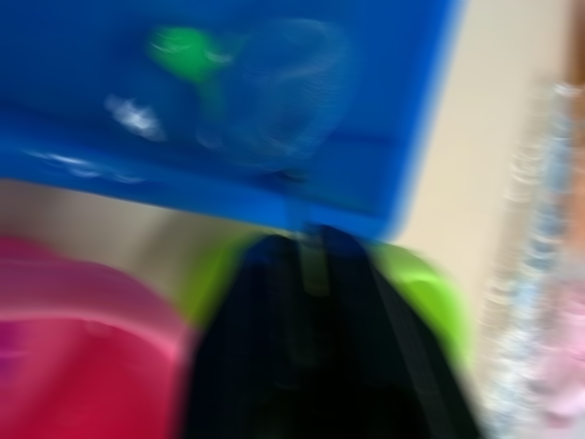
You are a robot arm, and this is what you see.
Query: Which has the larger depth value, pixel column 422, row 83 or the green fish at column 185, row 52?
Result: pixel column 422, row 83
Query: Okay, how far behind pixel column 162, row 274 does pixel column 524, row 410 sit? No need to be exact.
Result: around 266 mm
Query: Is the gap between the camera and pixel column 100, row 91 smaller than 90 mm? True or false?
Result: false
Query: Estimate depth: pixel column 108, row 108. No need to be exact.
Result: around 156 mm
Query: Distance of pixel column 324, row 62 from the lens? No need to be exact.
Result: around 149 mm
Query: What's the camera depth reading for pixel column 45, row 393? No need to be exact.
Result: around 159 mm
